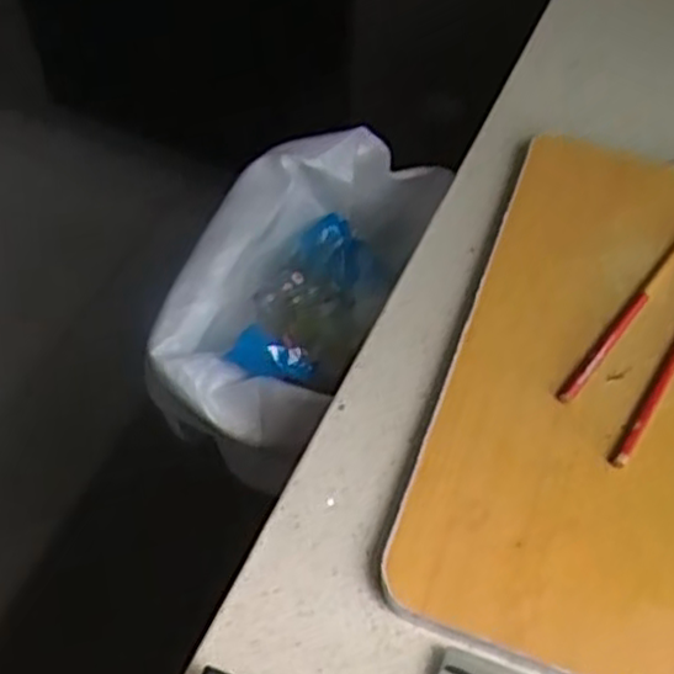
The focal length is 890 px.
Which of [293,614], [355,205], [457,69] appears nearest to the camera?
[293,614]

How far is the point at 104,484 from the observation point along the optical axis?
1.42 meters

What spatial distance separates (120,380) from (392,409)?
1045 mm

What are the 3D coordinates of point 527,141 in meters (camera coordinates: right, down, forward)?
(0.149, -0.153, 0.692)

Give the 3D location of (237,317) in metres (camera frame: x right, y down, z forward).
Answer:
(-0.077, -0.015, 0.690)

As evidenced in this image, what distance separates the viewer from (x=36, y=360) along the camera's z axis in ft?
4.94

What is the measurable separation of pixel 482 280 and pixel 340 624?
9.92 inches

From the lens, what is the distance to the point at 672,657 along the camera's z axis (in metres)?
0.47

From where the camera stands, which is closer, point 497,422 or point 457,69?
point 497,422

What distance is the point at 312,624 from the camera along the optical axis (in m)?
0.49

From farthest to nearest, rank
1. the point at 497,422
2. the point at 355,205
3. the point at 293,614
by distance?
the point at 355,205
the point at 497,422
the point at 293,614

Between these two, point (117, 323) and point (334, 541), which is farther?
point (117, 323)

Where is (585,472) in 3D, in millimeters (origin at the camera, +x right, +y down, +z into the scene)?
(150, 81, 529)

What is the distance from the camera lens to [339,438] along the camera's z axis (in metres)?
0.55

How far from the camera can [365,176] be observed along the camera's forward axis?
76.0 centimetres

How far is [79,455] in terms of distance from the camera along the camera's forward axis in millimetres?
1543

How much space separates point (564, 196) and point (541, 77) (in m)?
0.16

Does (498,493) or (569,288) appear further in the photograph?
(569,288)

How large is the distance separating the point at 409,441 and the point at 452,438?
0.096ft

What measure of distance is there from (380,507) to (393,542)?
3.3 centimetres

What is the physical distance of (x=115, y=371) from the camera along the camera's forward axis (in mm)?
1517

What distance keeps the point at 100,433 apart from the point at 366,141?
93.4 cm

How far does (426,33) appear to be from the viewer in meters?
1.27
